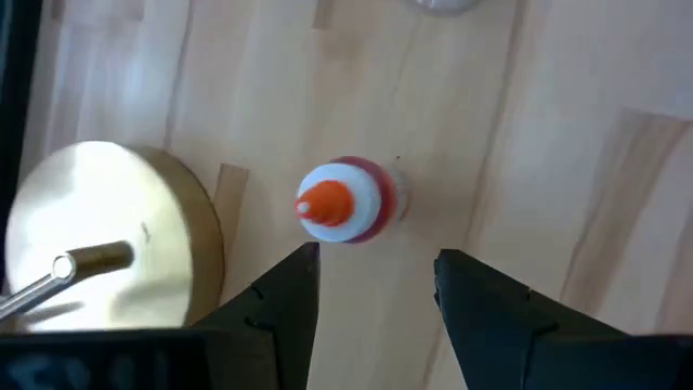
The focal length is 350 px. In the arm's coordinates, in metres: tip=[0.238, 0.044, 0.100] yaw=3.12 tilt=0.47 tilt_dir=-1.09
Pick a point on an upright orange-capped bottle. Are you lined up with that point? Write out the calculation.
Upright orange-capped bottle: at (347, 203)
Going straight down, the gripper lands at: (408, 240)
Error right in the image ≈ -0.012 m
Error up in the image ≈ 0.018 m
Image right, in the arm's axes = (cos(yaw), sin(yaw)) = (cos(3.12), sin(3.12)) = (-1.000, 0.022)
Image up, in the arm's axes = (-sin(yaw), cos(yaw)) = (-0.022, -1.000)
Move = error right × image right + error up × image up = -0.012 × (-1.000, 0.022) + 0.018 × (-0.022, -1.000) = (0.012, -0.018) m
Goal = tip + move = (0.238, 0.044) + (0.012, -0.018) = (0.250, 0.026) m
Length of the move = √(0.012² + (-0.018)²) = 0.022 m
Lined up (within 0.02 m)? 0.022 ≥ 0.02, so no
